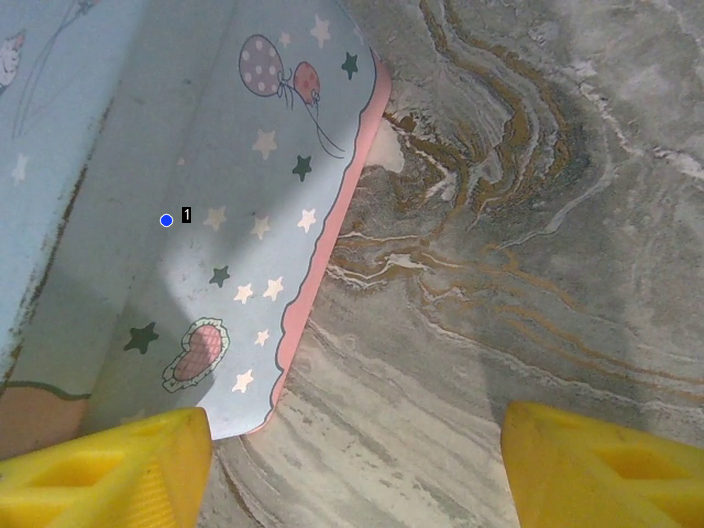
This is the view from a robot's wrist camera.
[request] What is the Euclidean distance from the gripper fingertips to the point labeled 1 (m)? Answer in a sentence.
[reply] I'd put it at 0.058 m.
